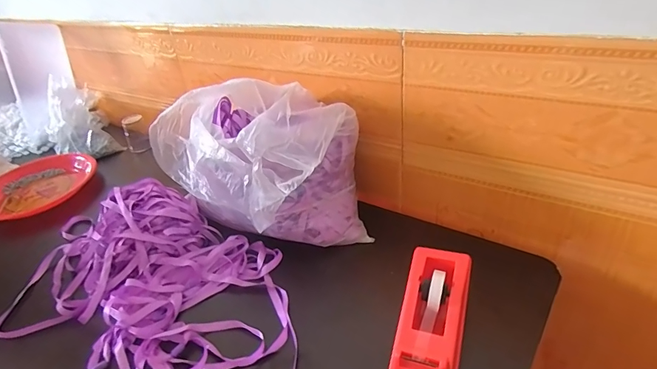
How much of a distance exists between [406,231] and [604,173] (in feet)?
0.751

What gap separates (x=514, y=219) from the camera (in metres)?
0.568

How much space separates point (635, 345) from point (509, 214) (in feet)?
0.765

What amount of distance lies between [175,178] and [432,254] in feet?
1.144

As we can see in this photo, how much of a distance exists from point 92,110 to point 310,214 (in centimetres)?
78.0

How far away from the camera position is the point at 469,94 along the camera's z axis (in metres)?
0.509

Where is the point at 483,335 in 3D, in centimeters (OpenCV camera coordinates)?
(16.2, 15.9, 44.4)

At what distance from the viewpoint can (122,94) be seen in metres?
1.059

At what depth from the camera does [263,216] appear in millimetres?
506

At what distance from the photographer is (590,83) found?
0.437 meters

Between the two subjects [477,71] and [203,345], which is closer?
[203,345]

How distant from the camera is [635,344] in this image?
56.5 cm

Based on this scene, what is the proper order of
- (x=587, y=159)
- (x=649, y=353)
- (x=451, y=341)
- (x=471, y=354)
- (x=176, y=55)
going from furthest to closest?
1. (x=176, y=55)
2. (x=649, y=353)
3. (x=587, y=159)
4. (x=471, y=354)
5. (x=451, y=341)

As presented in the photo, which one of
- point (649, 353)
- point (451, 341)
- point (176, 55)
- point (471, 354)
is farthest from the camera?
point (176, 55)

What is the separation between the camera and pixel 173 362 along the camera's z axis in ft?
1.448

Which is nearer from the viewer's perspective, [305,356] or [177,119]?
[305,356]

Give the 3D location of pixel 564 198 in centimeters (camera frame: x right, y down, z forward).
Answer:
(28.0, 1.7, 51.7)

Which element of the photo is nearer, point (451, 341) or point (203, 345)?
point (451, 341)

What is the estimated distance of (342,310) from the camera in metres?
0.507

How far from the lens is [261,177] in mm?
471

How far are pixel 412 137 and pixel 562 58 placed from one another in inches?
7.68

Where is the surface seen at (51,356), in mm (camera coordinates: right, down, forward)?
(-348, 217, 489)

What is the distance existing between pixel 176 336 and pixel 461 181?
41.4cm
